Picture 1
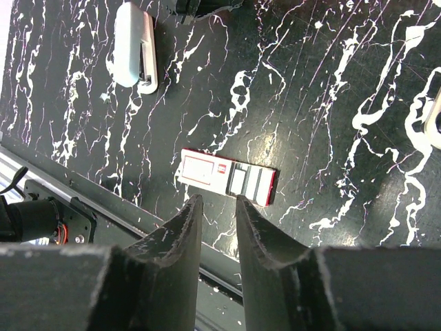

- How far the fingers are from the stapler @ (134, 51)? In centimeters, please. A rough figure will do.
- approximately 25 centimetres
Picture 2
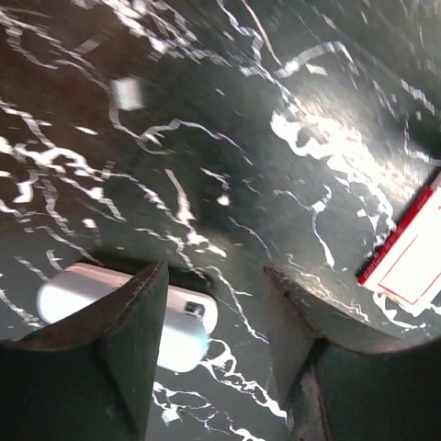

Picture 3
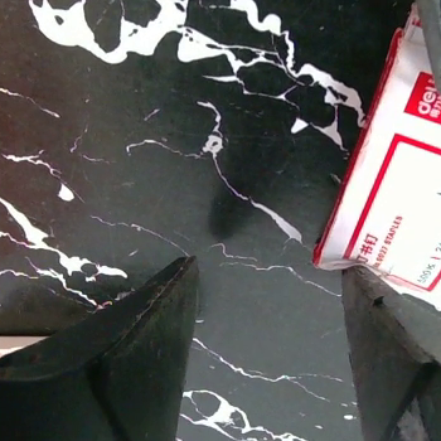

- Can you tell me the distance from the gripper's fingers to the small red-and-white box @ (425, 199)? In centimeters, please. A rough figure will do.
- approximately 5 centimetres
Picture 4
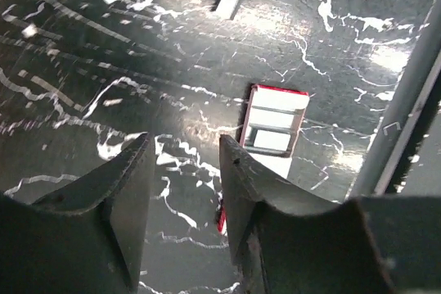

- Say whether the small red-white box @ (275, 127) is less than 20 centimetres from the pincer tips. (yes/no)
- yes
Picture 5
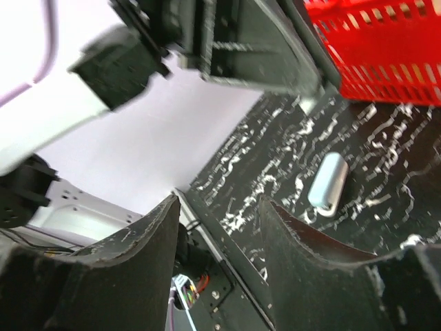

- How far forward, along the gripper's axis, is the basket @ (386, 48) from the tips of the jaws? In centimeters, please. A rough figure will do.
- approximately 28 centimetres
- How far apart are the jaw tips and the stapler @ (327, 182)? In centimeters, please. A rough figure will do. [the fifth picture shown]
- approximately 33 centimetres
